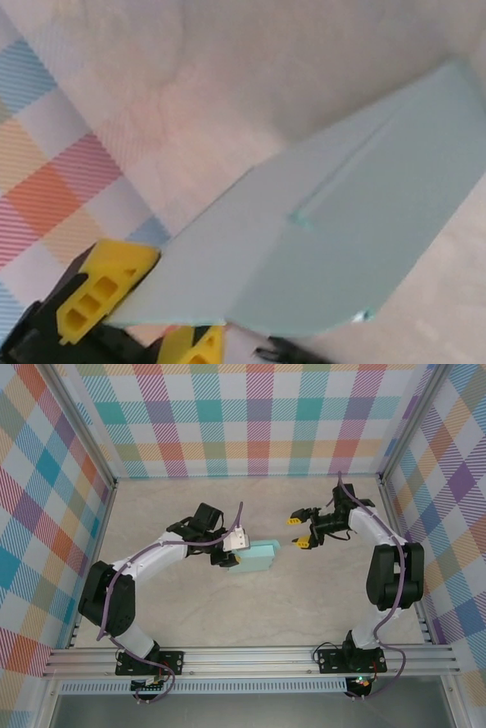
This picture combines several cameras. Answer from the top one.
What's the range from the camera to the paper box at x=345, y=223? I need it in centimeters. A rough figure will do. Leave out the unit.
16
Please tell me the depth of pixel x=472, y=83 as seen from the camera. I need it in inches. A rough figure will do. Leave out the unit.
8
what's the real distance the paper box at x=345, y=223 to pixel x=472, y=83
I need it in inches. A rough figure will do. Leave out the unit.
4
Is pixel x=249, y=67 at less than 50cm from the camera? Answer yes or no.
Yes
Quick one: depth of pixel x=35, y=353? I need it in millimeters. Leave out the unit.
247
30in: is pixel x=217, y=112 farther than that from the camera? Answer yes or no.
No
